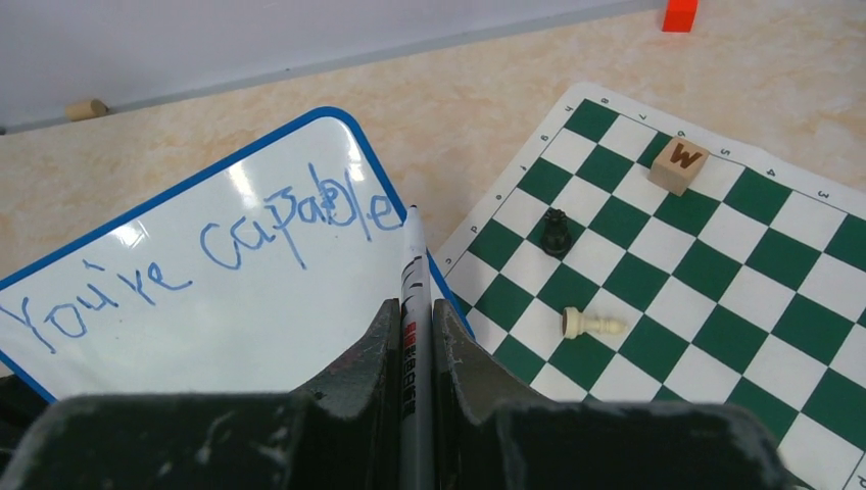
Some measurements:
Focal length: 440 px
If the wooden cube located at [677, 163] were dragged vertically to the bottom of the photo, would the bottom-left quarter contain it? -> no
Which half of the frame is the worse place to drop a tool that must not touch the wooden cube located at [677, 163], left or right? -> right
